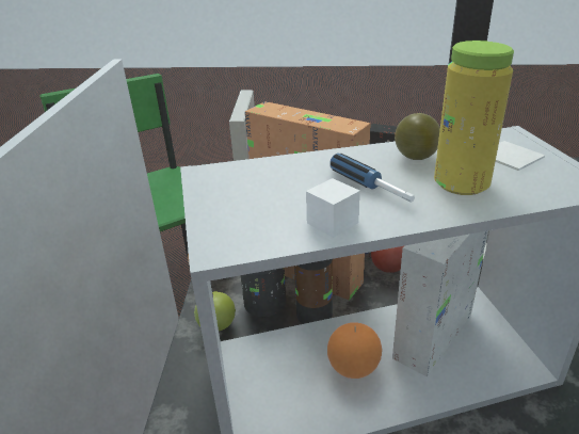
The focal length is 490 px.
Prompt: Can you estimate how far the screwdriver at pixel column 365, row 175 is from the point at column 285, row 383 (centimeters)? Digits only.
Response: 33.1

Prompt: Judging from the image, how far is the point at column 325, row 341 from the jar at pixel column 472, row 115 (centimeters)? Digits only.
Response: 42.4

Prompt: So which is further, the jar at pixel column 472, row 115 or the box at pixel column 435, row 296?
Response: box

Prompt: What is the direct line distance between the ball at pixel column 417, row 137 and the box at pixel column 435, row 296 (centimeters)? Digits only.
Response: 20.2

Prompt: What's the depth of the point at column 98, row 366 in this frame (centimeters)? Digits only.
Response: 105.3

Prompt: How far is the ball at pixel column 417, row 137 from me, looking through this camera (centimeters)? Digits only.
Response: 56.5

